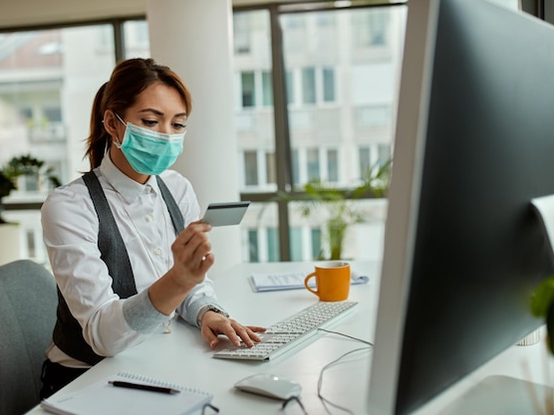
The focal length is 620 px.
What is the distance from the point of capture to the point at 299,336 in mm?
1286

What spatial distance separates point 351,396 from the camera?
100 cm

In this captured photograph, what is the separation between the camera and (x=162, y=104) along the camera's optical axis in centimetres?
165

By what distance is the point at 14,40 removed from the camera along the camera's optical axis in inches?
193

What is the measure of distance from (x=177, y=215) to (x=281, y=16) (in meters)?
3.06

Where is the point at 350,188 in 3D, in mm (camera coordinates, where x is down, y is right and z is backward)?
(-135, 524, -4445)

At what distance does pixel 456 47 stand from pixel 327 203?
11.9 ft

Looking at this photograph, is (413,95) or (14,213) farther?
(14,213)

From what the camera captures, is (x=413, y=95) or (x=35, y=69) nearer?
(x=413, y=95)

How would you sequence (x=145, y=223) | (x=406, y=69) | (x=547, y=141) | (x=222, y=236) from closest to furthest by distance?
(x=406, y=69) < (x=547, y=141) < (x=145, y=223) < (x=222, y=236)

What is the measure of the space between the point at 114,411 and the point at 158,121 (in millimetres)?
912

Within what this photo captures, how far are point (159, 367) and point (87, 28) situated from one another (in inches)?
164

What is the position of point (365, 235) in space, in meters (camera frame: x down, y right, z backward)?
(0.20, 0.65, -4.55)

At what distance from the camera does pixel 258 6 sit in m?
4.43

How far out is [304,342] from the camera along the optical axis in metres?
1.29

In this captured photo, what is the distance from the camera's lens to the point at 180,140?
5.66 feet

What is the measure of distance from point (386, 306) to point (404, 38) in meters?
0.29

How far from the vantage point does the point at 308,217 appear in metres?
4.52

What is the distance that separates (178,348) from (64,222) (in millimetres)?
397

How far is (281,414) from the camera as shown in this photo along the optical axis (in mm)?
931

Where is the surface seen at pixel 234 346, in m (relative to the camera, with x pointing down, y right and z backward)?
(0.28, -0.09, -1.27)

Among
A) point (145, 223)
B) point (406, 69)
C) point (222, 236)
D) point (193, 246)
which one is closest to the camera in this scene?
point (406, 69)

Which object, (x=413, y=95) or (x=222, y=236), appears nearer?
(x=413, y=95)
